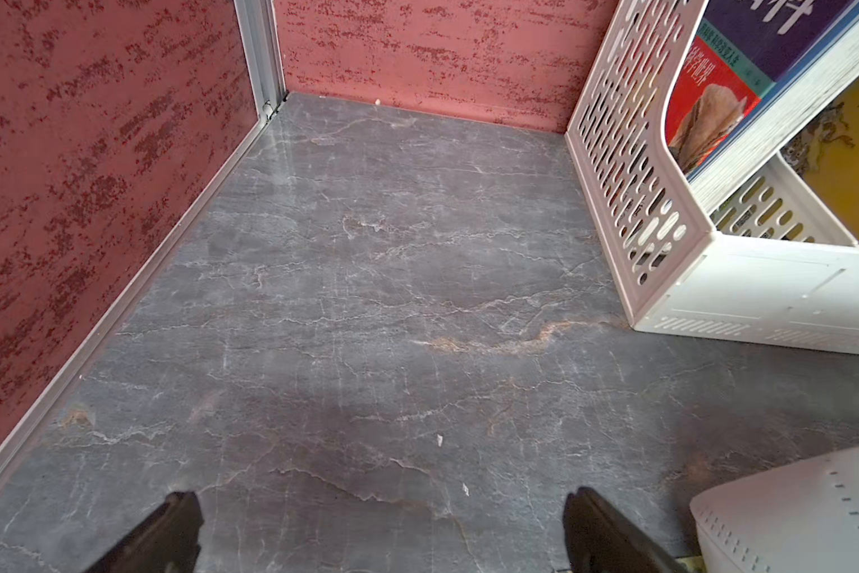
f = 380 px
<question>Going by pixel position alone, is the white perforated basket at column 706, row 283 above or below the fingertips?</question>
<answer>The white perforated basket at column 706, row 283 appears above the fingertips in the photo.</answer>
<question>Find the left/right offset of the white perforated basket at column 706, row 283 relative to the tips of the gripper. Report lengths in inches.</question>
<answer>Compared with the fingertips, the white perforated basket at column 706, row 283 sits off to the side by 8.2 inches to the right.</answer>
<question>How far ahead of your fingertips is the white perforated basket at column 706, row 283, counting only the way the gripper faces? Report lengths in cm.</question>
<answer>The remaining forward travel before the fingers are even with the white perforated basket at column 706, row 283 is 15.6 centimetres.</answer>
